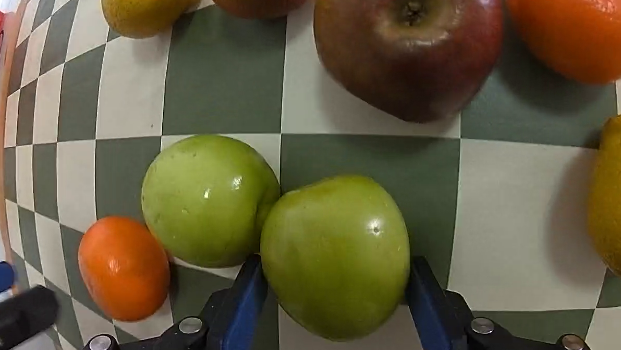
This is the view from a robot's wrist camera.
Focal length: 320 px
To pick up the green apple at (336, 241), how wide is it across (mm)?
49

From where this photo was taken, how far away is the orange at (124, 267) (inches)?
5.1

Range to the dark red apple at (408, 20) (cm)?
7.4

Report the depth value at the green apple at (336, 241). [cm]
9.4

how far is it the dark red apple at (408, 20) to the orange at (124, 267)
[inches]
6.3

